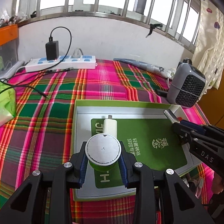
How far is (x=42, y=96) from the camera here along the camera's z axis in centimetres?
20.4

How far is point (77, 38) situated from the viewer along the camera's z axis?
1.310ft

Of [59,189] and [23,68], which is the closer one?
[59,189]

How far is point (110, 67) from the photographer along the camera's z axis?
14.24 inches

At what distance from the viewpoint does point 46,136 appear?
0.145m

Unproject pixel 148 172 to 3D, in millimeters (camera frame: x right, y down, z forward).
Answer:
(29, 45, 67)

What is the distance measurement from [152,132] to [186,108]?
20.7cm

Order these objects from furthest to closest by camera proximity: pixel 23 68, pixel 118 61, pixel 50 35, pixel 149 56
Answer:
pixel 149 56 → pixel 118 61 → pixel 23 68 → pixel 50 35

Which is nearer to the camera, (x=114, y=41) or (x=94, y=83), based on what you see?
(x=94, y=83)

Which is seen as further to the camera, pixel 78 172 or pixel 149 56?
pixel 149 56

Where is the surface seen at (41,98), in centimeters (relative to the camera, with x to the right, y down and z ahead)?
(-15.4, -3.2, 19.8)

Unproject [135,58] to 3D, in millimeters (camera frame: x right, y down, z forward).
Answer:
(138, -307, 542)

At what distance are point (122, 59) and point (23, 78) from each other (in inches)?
15.25

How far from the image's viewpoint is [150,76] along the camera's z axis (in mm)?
391

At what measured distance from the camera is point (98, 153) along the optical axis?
0.297 ft

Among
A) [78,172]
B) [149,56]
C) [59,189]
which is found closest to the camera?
[59,189]

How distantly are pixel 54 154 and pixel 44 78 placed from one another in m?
0.230

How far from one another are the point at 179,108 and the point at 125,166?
0.223 m

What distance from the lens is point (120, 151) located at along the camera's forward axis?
0.094 m

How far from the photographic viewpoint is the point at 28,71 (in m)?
0.262

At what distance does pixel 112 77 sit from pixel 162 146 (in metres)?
0.235

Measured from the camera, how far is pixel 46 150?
13.1 cm

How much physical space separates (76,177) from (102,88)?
21.4 centimetres
